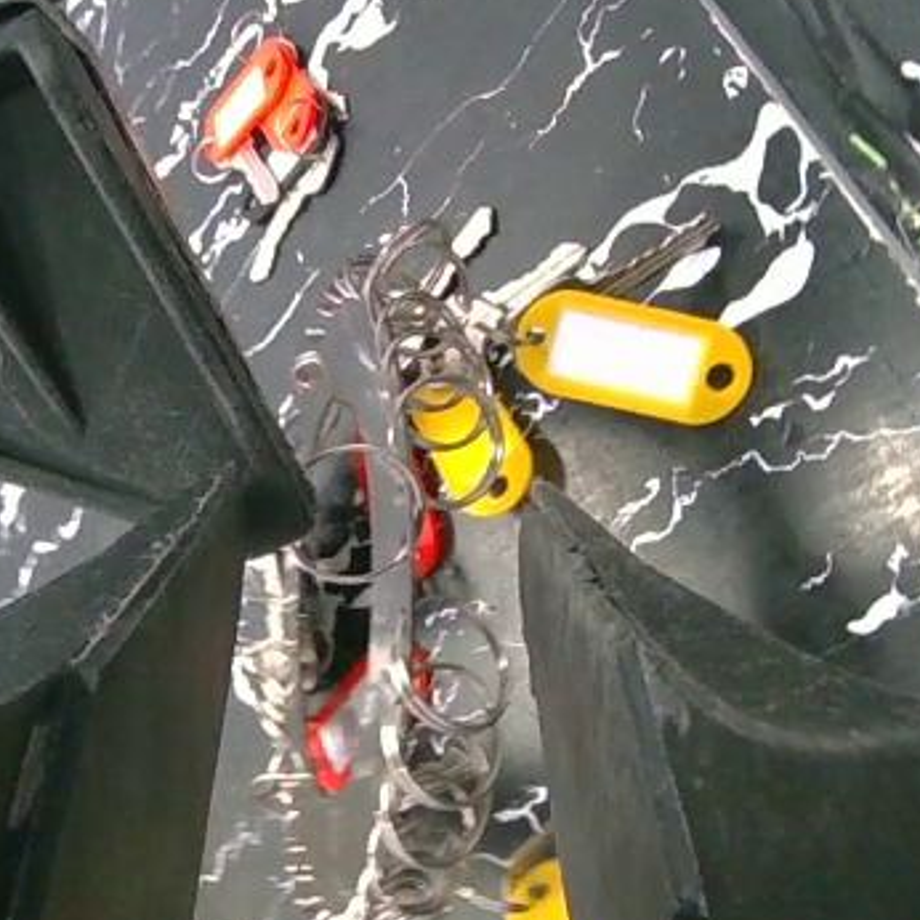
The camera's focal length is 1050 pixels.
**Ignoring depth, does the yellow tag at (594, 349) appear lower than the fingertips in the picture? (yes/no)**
No.

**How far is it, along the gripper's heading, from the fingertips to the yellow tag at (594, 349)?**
About 6.6cm, forward only.

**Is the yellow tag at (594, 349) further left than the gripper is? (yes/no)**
no

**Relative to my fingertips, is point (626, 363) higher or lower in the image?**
Point (626, 363) is higher in the image.

